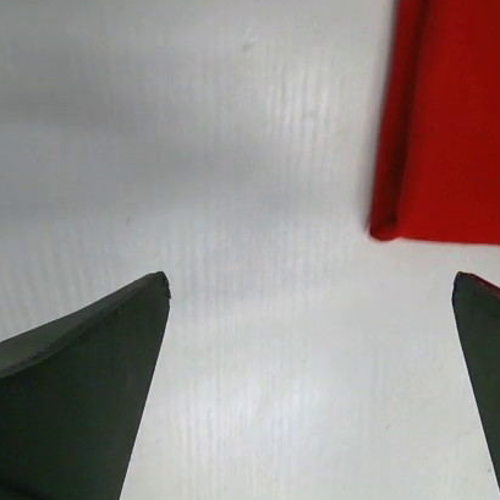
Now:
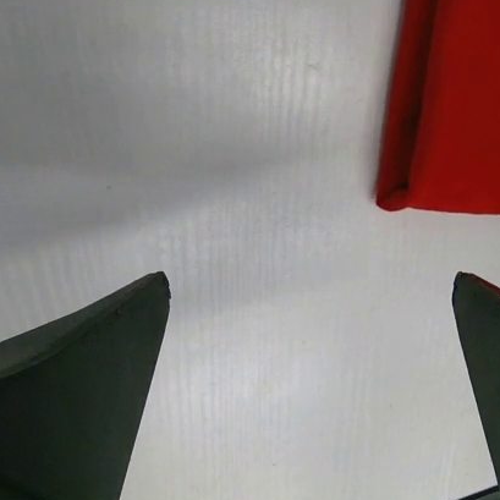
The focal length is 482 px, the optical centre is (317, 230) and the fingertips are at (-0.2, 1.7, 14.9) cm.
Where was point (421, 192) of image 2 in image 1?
[410, 225]
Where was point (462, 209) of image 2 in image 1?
[451, 240]
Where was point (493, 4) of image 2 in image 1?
[468, 63]
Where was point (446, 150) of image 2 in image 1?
[432, 188]
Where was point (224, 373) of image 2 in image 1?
[228, 390]
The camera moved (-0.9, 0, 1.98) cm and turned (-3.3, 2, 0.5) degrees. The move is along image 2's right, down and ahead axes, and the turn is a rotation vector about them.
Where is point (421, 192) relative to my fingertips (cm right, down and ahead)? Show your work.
In image 1: (410, 225)
Lens distortion: small
Without the rotation = (410, 225) rotated by (3.3, -2, -0.5) degrees = (393, 197)
Shift in x = 393 - 421 = -28 px
Pixels from centre = 393 - 317 = 76 px
Depth = (focal length × move right - pixels from centre × move ahead) / shift = (482 × (-0.9) - 76 × 1.98) / (-28) = (-433.8 - 150.48) / (-28) = -584.28 / (-28) = 20.9 cm
Right of the camera = (x - centre x) × depth / focal length = (421 - 317) × 20.9 / 482 = 4.5 cm
Down from the camera = (y - centre y) × depth / focal length = (192 - 230) × 20.9 / 482 = -1.6 cm
From the fingertips = (right, down, depth) - fingertips = (4.5, -1.6, 20.9) - (-0.2, 1.7, 14.9) = (4.7, -3.3, 6.0) cm
Between the fingers? no
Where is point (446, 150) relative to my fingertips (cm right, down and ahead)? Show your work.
In image 1: (432, 188)
Lens distortion: small
Without the rotation = (432, 188) rotated by (3.3, -2, -0.5) degrees = (415, 159)
Shift in x = 415 - 446 = -31 px
Pixels from centre = 415 - 317 = 98 px
Depth = (focal length × move right - pixels from centre × move ahead) / shift = (482 × (-0.9) - 98 × 1.98) / (-31) = (-433.8 - 194.04) / (-31) = -627.84 / (-31) = 20.3 cm
Right of the camera = (x - centre x) × depth / focal length = (446 - 317) × 20.3 / 482 = 5.4 cm
Down from the camera = (y - centre y) × depth / focal length = (150 - 230) × 20.3 / 482 = -3.4 cm
From the fingertips = (right, down, depth) - fingertips = (5.4, -3.4, 20.3) - (-0.2, 1.7, 14.9) = (5.6, -5.1, 5.4) cm
Between the fingers? no
